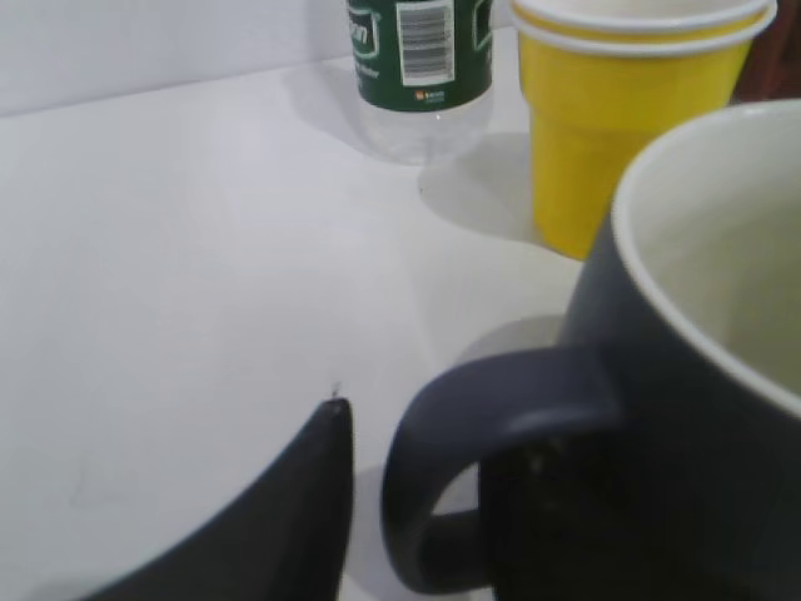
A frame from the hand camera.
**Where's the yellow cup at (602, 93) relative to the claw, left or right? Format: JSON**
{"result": "right"}

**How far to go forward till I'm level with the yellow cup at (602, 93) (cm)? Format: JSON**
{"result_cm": 7.1}

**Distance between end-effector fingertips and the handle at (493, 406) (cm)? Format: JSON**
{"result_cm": 3.6}

